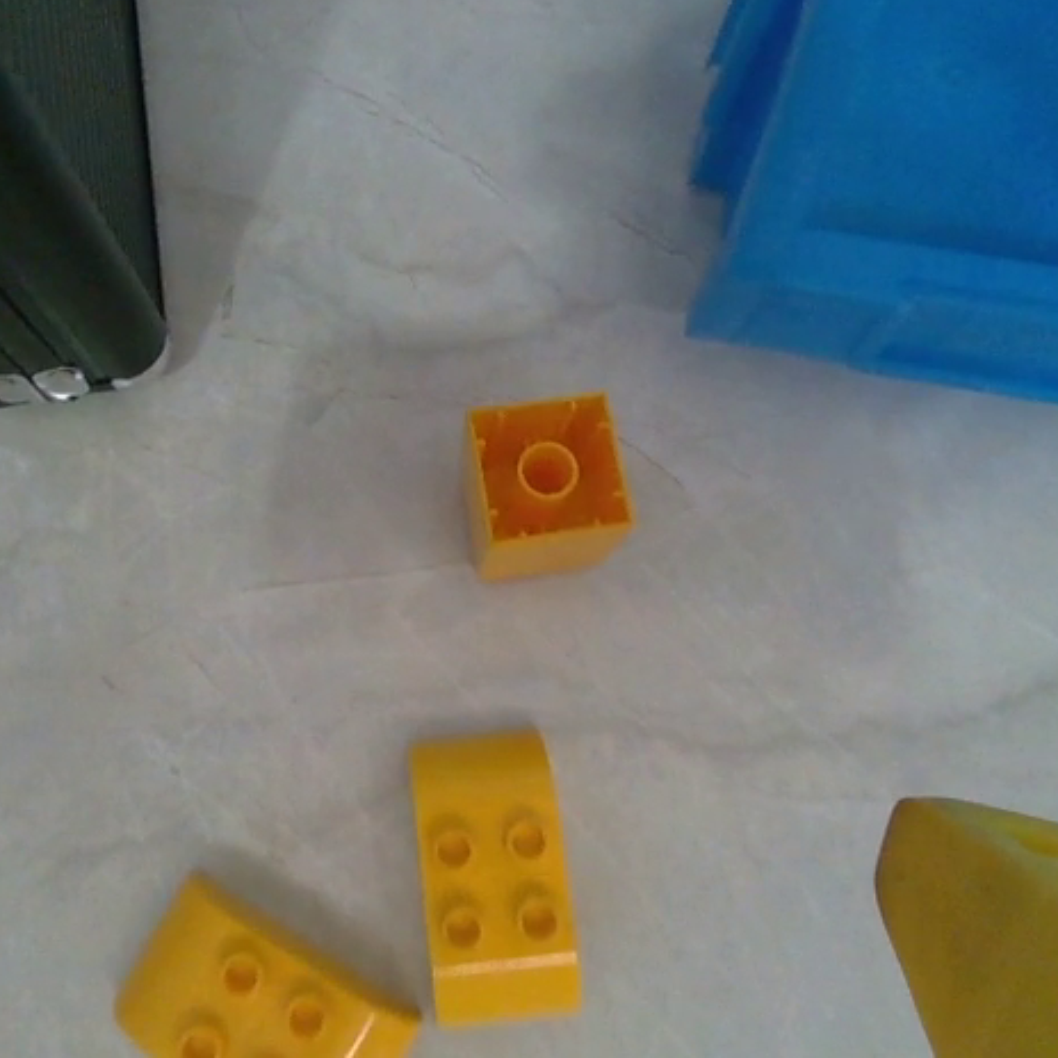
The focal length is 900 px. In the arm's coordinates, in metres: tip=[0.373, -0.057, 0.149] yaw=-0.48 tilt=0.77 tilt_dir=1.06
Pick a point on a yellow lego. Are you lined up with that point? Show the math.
Yellow lego: pixel (493, 869)
Going straight down, the gripper lands at: (410, 829)
Error right in the picture ≈ 0.018 m
Error up in the picture ≈ -0.009 m
Picture right, in the arm's axes = (cos(yaw), sin(yaw)) = (cos(-0.48), sin(-0.48)) = (0.887, -0.462)
Picture up, in the arm's axes = (-sin(yaw), cos(yaw)) = (0.462, 0.887)
Move = error right · picture right + error up · picture up = 0.018 · (0.887, -0.462) + (-0.009) · (0.462, 0.887) = (0.012, -0.016) m
Goal = tip + move = (0.373, -0.057) + (0.012, -0.016) = (0.385, -0.073) m
Distance to move = √(0.012² + (-0.016)²) = 0.02000 m
Lined up (within 0.02 m)? 0.02000 ≥ 0.02, so no
